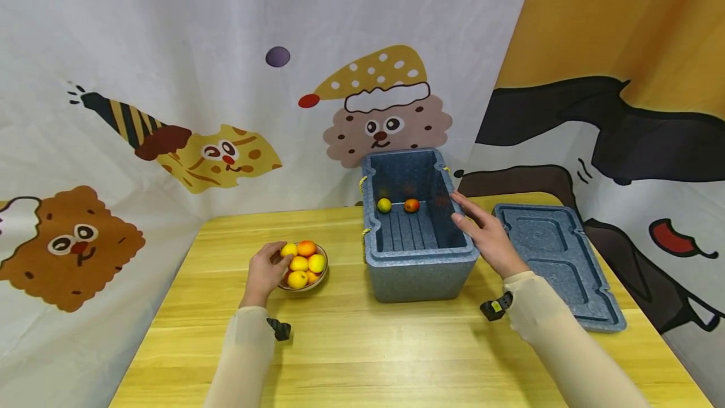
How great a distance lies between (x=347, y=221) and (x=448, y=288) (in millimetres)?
340

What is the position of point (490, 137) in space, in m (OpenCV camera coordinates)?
(0.282, -0.159, 0.574)

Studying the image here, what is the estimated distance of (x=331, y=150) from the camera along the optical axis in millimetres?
577

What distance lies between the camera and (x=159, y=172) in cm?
57.9

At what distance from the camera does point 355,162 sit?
623 mm

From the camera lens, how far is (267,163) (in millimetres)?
614

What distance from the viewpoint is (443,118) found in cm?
53.4

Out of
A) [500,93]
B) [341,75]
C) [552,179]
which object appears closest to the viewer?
[341,75]

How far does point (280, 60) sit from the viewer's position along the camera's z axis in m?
0.413

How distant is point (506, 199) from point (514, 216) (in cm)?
8.6

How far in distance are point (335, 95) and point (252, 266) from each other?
1.265ft

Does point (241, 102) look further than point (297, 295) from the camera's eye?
No

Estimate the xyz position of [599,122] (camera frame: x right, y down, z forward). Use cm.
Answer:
(48.4, -18.3, 53.6)

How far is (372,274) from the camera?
0.451 m

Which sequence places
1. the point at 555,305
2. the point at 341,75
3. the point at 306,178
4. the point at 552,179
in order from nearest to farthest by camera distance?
the point at 555,305 < the point at 341,75 < the point at 306,178 < the point at 552,179

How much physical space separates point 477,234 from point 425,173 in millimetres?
276

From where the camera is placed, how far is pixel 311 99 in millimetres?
473

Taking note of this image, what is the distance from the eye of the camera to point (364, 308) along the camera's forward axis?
0.565m

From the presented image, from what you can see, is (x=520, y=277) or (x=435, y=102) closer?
(x=520, y=277)

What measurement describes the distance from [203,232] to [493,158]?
31.68 inches

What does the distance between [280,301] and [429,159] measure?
492 mm

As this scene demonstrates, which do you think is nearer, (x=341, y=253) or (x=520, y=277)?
(x=520, y=277)

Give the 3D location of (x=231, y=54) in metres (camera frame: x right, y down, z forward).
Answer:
(-0.193, -0.250, 0.398)
